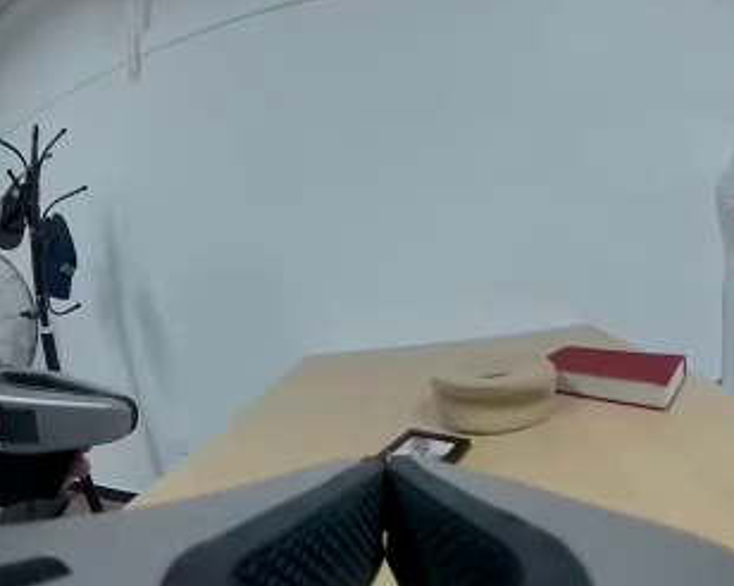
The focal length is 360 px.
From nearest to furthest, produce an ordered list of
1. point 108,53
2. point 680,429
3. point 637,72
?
point 680,429 → point 637,72 → point 108,53

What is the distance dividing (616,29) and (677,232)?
82.5cm

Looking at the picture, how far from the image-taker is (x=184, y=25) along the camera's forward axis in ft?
4.243

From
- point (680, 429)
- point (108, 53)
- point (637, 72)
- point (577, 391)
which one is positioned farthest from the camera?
point (108, 53)

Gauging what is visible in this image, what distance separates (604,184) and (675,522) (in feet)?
3.802

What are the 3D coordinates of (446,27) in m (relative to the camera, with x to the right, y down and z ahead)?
(0.289, -0.989, 1.130)

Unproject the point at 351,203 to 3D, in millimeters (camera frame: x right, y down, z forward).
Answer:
(-56, -315, 1245)

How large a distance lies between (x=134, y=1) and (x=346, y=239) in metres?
1.633

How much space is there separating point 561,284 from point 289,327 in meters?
0.991

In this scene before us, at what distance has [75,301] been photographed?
4.926ft

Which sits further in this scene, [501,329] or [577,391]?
[501,329]

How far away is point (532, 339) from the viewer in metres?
1.080

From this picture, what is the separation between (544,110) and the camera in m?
1.105

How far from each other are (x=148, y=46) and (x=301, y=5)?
0.758m

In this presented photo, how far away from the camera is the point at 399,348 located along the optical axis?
4.000 ft

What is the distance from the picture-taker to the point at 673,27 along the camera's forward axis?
3.174 feet

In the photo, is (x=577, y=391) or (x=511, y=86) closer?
(x=577, y=391)

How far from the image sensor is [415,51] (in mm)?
1157

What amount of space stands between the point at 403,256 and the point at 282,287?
0.461 metres

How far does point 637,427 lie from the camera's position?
18.56 inches

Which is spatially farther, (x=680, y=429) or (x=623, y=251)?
(x=623, y=251)

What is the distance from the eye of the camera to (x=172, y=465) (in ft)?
4.878

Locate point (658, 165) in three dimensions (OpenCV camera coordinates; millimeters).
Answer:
(1072, -467, 1050)
